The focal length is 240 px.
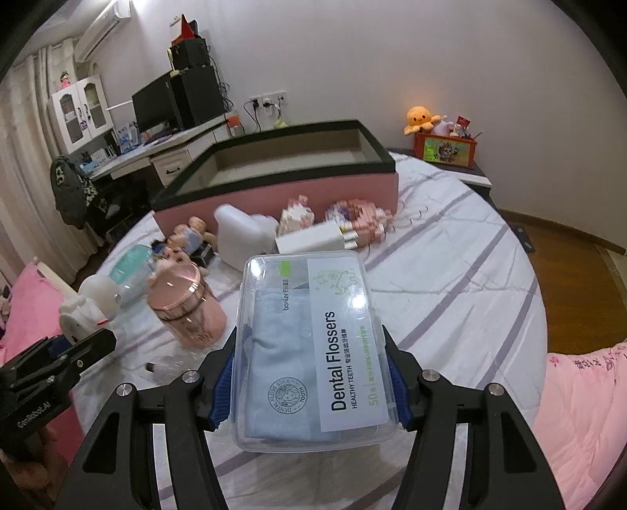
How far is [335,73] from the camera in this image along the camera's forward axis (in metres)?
1.000

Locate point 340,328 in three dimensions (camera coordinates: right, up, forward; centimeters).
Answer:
(1.2, -2.3, 9.1)

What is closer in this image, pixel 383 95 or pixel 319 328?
pixel 319 328

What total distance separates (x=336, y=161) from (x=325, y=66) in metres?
1.127

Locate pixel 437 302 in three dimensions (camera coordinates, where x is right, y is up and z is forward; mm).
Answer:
(94, -24, 158)

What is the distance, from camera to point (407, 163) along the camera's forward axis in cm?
32.6

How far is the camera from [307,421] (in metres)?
0.070

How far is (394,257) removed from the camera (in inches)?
7.76

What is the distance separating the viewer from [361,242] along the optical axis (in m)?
0.209

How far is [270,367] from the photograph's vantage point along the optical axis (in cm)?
8.4

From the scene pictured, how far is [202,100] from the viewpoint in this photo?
3.426 ft

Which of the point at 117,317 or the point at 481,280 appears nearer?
the point at 481,280

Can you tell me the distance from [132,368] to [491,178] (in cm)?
175.7

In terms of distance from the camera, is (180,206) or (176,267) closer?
(176,267)

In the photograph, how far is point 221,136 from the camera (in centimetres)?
122.6

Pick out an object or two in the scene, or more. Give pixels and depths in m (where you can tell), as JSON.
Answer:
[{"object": "white jug", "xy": [239, 235], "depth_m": 0.192}, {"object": "bed", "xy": [584, 412]}, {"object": "clear dental flosser box", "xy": [310, 345]}, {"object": "white charger", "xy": [310, 239], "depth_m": 0.178}]

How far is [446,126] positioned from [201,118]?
4.349 feet

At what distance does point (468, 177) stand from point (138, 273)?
1.256 meters
